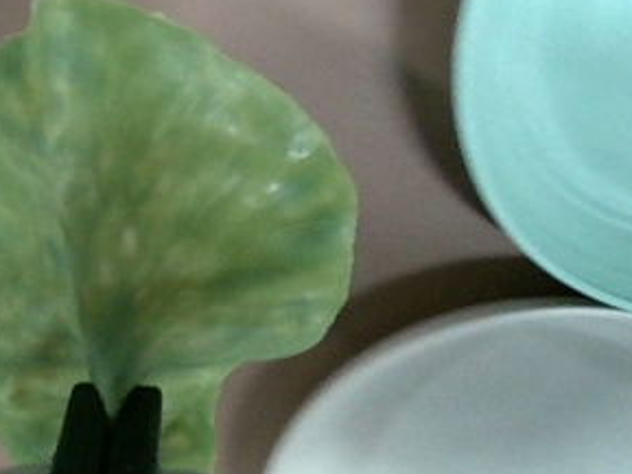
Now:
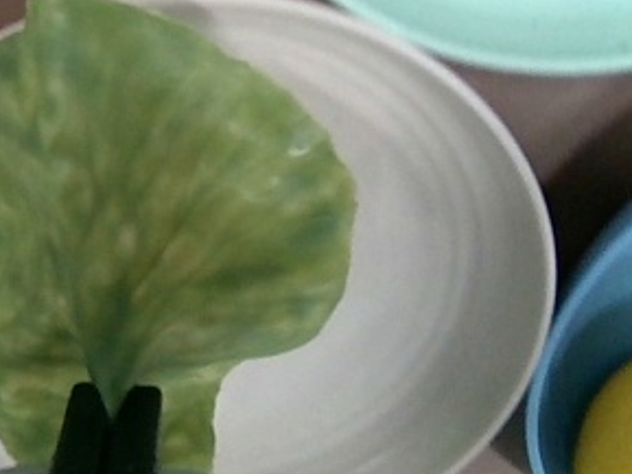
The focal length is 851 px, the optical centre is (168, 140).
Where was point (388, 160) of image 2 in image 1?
out of view
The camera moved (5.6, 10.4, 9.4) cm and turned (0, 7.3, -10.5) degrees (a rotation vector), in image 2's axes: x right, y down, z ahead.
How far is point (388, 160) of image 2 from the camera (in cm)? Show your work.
In image 1: out of view, so can't triangulate
Depth by eye ≈ 22.9 cm
